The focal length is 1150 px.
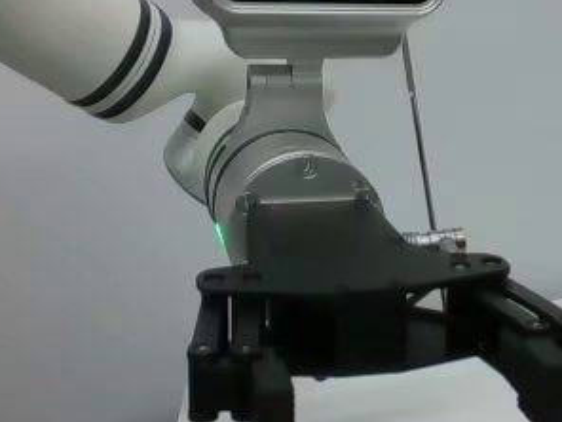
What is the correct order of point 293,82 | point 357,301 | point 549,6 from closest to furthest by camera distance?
1. point 357,301
2. point 293,82
3. point 549,6

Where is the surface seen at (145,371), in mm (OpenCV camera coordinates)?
(-97, 115, 853)

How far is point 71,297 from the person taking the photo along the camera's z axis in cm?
84.4

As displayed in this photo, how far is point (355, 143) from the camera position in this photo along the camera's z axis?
2.753 ft

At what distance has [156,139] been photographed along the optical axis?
2.711 feet

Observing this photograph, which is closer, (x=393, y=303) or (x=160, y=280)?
(x=393, y=303)

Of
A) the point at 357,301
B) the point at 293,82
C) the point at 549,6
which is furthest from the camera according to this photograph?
the point at 549,6

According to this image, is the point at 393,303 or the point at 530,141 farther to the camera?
the point at 530,141

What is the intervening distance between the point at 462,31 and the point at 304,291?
0.519 m

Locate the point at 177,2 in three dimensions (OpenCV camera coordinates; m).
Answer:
(-0.072, -0.146, 0.818)

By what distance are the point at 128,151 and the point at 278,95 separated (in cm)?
36.1

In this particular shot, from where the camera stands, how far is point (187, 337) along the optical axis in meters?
0.849

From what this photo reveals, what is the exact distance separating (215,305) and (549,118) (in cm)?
53.0

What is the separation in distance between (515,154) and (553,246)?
7.6cm

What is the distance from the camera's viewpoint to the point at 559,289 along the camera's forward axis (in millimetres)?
854

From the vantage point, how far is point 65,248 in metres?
0.838

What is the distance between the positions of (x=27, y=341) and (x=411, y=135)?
12.20 inches

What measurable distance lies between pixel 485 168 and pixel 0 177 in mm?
344

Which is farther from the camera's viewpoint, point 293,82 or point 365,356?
point 293,82

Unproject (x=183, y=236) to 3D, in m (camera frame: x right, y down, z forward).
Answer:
(-0.069, 0.018, 0.838)

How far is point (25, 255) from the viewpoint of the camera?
0.839 meters

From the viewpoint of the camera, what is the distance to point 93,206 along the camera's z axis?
834mm

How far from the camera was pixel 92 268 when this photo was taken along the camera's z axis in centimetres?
84.1
